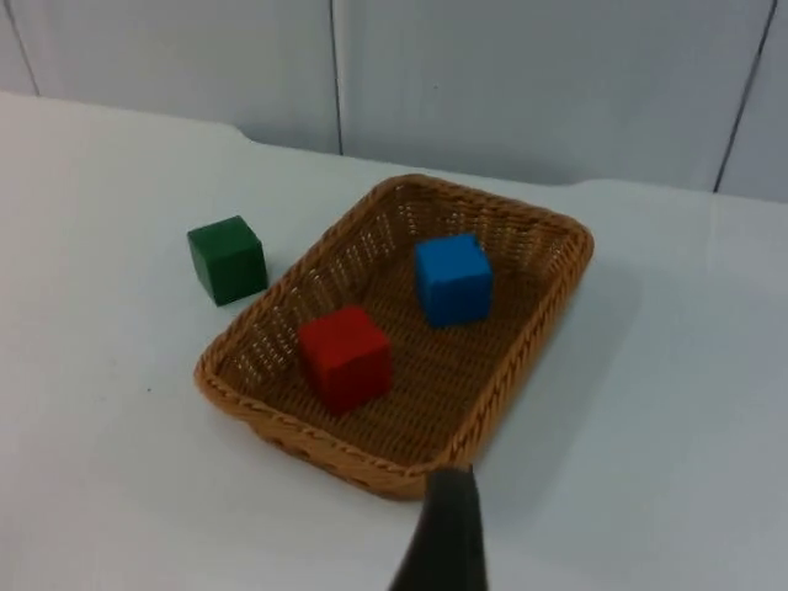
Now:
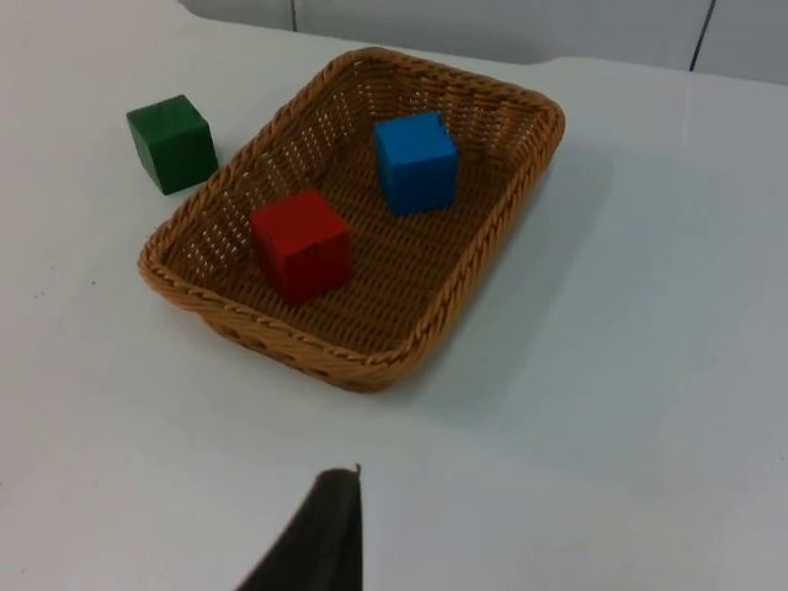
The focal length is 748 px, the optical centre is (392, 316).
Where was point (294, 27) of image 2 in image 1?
[340, 149]
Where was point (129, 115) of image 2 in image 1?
[190, 233]
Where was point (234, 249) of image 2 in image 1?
[281, 359]
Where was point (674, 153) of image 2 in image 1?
[700, 271]
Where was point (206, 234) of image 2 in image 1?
[256, 346]
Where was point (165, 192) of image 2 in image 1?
[218, 304]
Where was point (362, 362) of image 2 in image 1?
[401, 474]
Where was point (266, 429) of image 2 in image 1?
[307, 536]
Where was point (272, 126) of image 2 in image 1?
[320, 246]
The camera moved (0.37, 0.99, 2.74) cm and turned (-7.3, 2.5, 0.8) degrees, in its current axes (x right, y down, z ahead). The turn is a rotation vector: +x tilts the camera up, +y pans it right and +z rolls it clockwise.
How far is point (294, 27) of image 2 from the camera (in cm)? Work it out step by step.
Same point in image 1: (340, 149)
Lens distortion: small
With the camera's turn undone = (340, 149) rotated by (7.3, -2.5, -0.8) degrees = (301, 46)
Shift in y = 46 - 27 = 19 px
Pixels from centre = 46 - 316 = -270 px
Depth = (focal length * move down - pixels from centre * move ahead) / shift = (748 * 0.99 - (-270) * 2.74) / 19 = (740.52 - (-739.8)) / 19 = 1480.32 / 19 = 77.9 cm
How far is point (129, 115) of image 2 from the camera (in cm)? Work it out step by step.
Same point in image 1: (190, 233)
Lens distortion: small
With the camera's turn undone = (190, 233) rotated by (7.3, -2.5, -0.8) degrees = (148, 136)
Shift in y = 136 - 115 = 21 px
Pixels from centre = 136 - 316 = -180 px
Depth = (focal length * move down - pixels from centre * move ahead) / shift = (748 * 0.99 - (-180) * 2.74) / 21 = (740.52 - (-493.2)) / 21 = 1233.72 / 21 = 58.7 cm
